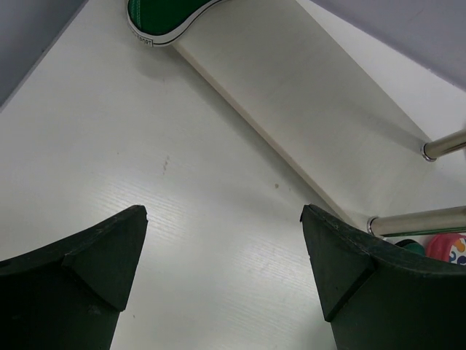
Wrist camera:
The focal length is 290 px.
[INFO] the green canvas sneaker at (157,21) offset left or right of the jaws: Left by 8.1 cm
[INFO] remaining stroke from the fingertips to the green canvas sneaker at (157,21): 25.8 cm
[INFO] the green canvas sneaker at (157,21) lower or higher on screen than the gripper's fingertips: Higher
